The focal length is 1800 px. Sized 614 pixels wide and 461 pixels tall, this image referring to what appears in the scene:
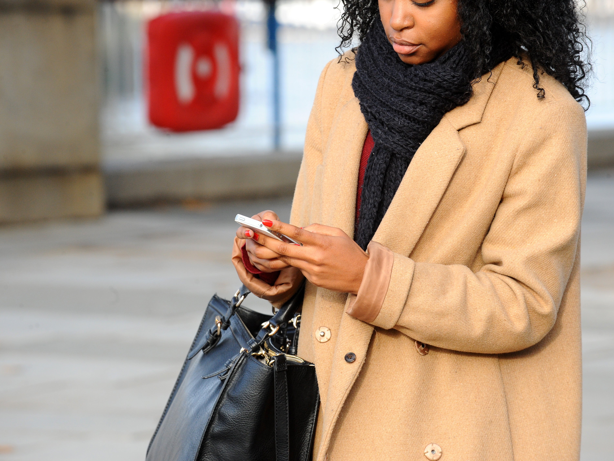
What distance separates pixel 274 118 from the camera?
63.8ft

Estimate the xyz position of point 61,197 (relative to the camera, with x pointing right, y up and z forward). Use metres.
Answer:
(-2.07, 0.28, 15.21)

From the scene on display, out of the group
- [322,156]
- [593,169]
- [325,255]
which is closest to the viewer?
[325,255]

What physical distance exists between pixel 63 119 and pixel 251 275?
1134 centimetres

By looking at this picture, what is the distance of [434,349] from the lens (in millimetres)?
3615

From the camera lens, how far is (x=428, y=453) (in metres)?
3.55

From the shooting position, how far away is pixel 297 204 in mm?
4309

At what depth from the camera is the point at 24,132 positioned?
14785mm

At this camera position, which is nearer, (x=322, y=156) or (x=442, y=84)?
(x=442, y=84)

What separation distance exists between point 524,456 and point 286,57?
16167mm

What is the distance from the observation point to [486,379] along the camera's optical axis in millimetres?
3591

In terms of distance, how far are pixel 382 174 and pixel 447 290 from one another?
1.24 feet

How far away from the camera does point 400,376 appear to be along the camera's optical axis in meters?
3.59

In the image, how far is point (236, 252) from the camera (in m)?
4.06

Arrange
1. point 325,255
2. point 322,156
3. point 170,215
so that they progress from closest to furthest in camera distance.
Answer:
point 325,255, point 322,156, point 170,215

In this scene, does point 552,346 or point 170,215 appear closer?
point 552,346

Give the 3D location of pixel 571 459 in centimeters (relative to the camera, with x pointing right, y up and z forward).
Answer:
(54, -47, 369)

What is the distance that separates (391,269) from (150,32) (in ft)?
47.8

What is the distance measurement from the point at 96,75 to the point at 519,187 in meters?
12.3

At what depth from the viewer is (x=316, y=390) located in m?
3.67

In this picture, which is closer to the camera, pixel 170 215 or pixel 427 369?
pixel 427 369

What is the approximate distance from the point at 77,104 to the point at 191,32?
2.87m

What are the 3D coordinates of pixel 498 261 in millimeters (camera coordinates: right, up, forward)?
(369, -60, 3466)
